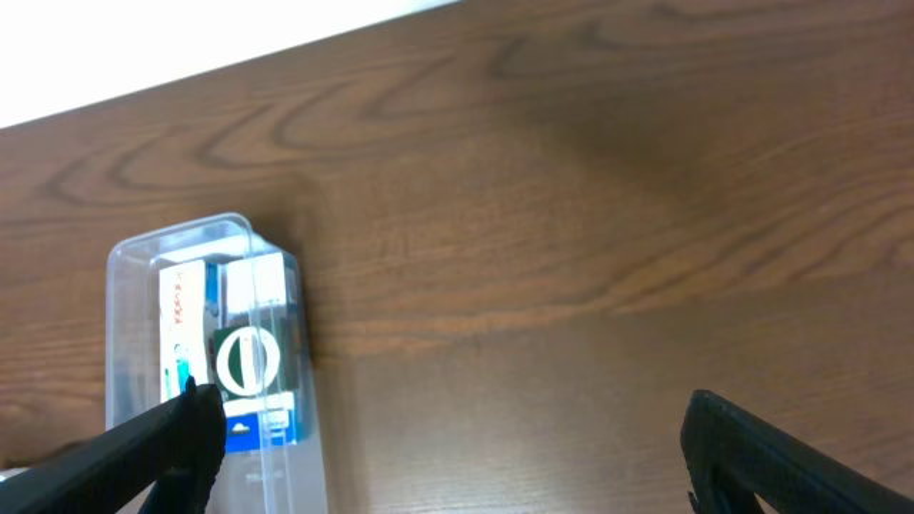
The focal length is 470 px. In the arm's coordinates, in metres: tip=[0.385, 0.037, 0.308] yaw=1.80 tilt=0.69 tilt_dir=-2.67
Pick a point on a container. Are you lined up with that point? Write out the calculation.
Container: pixel (272, 483)
Going straight down, the gripper lands at: (525, 383)
Gap right in the picture ≈ -0.207 m
Gap up in the picture ≈ -0.082 m
Picture right, in the arm's axes = (cos(yaw), sin(yaw)) = (cos(1.80), sin(1.80)) = (-0.227, 0.974)
Picture up, in the arm's axes = (-sin(yaw), cos(yaw)) = (-0.974, -0.227)
Move = gap right × picture right + gap up × picture up = -0.207 × (-0.227, 0.974) + (-0.082) × (-0.974, -0.227) = (0.127, -0.183) m
New position = tip + move = (0.385, 0.037) + (0.127, -0.183) = (0.512, -0.146) m
Distance to move = √(0.127² + (-0.183)²) = 0.223 m
Lined up (within 0.02 m)? 0.223 ≥ 0.02, so no
